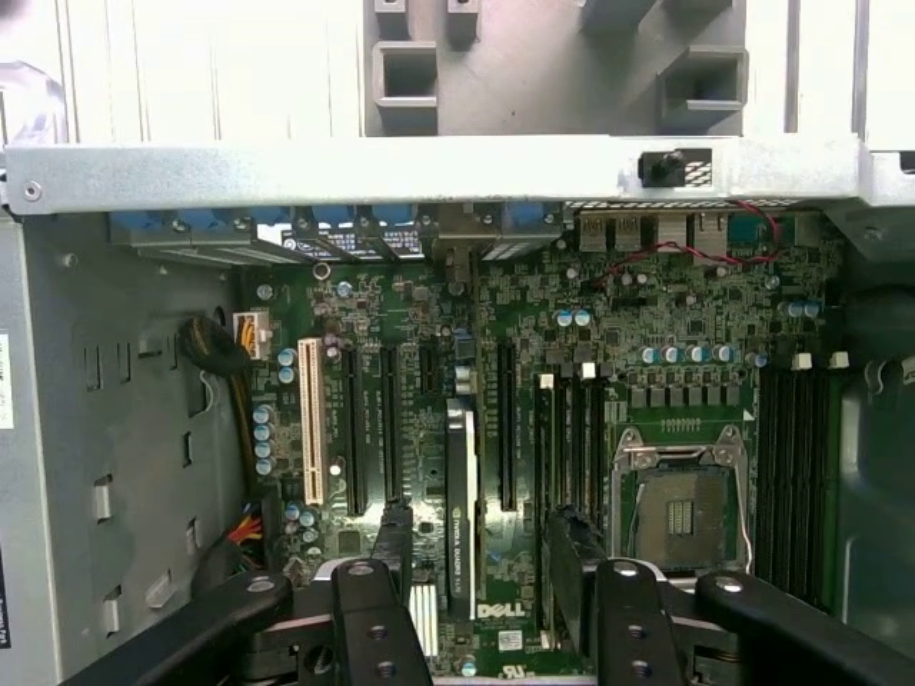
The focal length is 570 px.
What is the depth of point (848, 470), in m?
0.31
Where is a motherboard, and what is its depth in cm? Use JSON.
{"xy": [582, 372], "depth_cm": 28.5}
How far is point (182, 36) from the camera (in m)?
0.31
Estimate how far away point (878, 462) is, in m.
0.29
